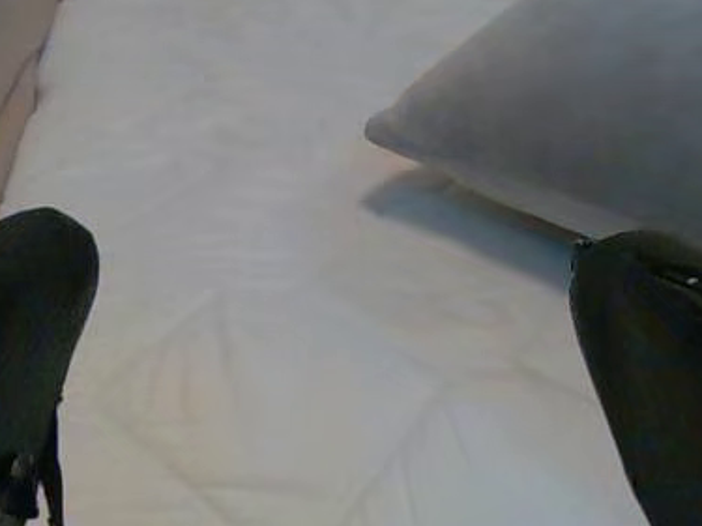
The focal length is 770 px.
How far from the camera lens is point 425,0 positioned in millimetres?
698

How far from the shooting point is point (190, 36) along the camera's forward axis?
67.5cm

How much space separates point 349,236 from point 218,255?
0.074 metres

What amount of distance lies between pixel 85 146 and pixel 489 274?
1.001 ft

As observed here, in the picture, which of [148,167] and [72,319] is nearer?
[72,319]

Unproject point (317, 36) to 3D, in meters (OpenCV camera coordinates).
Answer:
(-0.029, -0.195, 0.654)

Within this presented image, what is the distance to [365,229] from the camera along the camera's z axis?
44.2 cm

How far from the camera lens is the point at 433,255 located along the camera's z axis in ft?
1.383

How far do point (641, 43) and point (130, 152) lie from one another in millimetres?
341

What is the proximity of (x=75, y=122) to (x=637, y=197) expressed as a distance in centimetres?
41.3

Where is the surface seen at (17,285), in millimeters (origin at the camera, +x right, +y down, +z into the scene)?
(-35, 2, 78)

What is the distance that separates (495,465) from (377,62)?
0.373 metres

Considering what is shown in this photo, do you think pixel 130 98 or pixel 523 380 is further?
pixel 130 98

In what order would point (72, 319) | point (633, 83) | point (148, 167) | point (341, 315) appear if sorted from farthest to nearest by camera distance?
point (148, 167), point (341, 315), point (633, 83), point (72, 319)

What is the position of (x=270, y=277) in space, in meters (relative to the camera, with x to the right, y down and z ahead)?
(-0.044, 0.008, 0.413)

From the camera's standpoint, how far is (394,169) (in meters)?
0.487

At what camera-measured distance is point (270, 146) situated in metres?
0.518

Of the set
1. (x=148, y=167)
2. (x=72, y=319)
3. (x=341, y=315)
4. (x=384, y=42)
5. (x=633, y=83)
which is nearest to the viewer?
(x=72, y=319)

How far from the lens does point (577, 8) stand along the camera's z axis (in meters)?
0.353

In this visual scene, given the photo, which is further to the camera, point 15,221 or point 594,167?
point 594,167

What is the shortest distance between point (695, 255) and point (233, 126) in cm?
48.0

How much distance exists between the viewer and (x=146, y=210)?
0.470 m

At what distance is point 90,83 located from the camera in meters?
0.618
